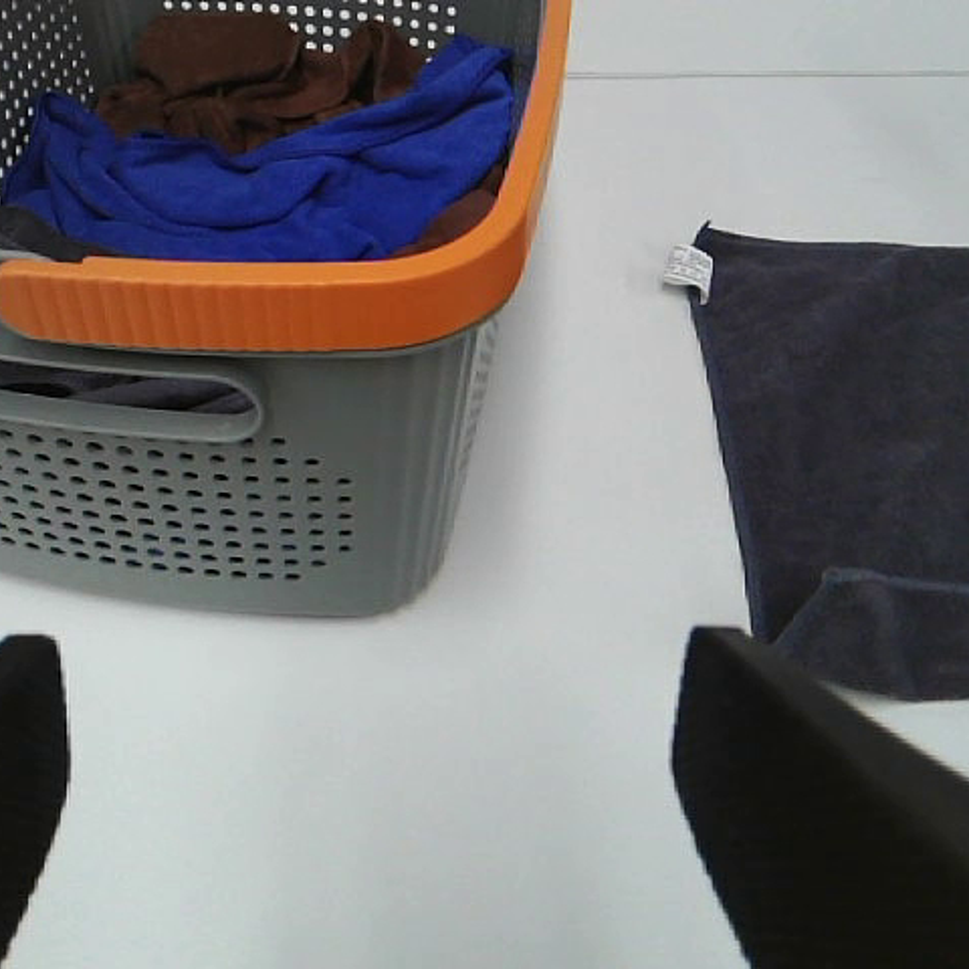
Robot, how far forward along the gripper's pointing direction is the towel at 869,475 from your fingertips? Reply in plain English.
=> The forward offset of the towel at 869,475 from the gripper's fingertips along the approach axis is 319 millimetres.
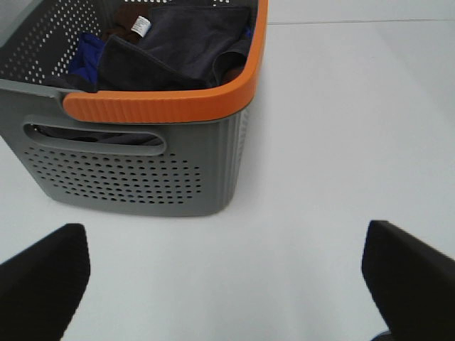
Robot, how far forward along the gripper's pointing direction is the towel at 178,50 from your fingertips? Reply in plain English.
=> The forward offset of the towel from the gripper's fingertips along the approach axis is 435 millimetres.
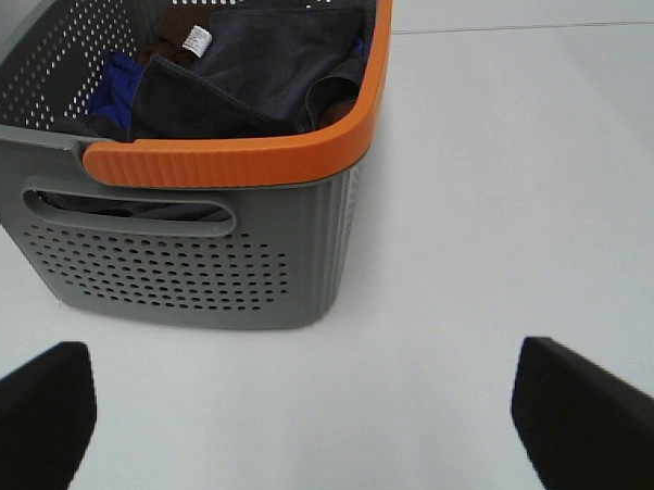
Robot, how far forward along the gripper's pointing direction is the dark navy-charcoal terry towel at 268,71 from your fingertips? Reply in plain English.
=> The forward offset of the dark navy-charcoal terry towel from the gripper's fingertips along the approach axis is 438 millimetres.
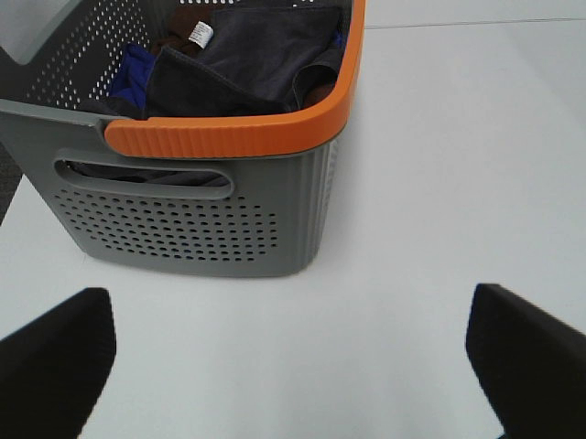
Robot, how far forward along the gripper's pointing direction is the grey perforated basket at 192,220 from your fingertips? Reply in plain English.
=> The forward offset of the grey perforated basket at 192,220 from the gripper's fingertips along the approach axis is 207 millimetres.
